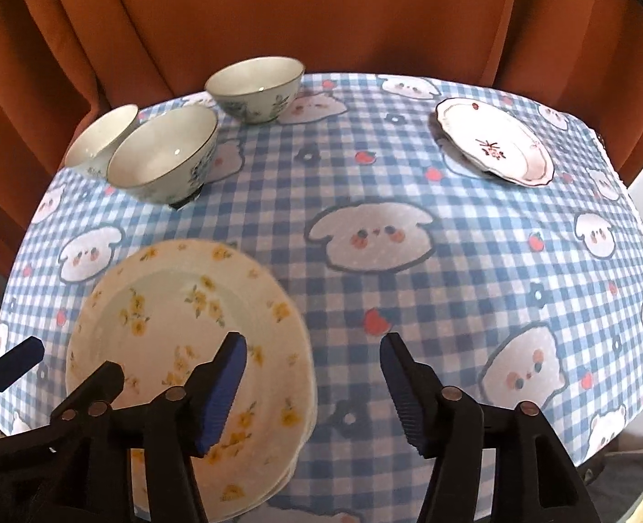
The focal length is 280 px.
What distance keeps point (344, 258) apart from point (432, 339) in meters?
0.099

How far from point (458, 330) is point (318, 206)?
0.168 metres

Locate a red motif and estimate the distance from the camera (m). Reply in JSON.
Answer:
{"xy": [494, 147], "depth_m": 0.305}

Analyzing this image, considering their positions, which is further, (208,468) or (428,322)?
(428,322)

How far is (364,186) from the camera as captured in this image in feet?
0.903

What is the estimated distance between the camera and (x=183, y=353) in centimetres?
18.2

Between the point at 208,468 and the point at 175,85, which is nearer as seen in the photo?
the point at 208,468

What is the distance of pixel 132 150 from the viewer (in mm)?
237

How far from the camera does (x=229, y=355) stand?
9.1cm

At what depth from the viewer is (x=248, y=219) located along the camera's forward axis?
258 millimetres

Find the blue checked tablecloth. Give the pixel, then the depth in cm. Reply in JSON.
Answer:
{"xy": [451, 274], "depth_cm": 22.7}

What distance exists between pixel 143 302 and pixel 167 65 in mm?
408

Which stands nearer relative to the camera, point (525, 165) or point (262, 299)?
point (262, 299)

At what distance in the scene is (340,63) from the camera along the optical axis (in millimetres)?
383

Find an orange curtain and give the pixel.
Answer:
(314,15)

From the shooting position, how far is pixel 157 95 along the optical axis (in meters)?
0.378

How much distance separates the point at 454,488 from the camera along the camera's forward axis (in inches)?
1.52

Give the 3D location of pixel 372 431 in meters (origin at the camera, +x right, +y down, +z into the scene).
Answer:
(0.037, 0.120, 0.170)

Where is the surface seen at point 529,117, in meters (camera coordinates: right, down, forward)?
(0.399, -0.275, 0.369)

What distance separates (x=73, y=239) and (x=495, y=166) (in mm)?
546
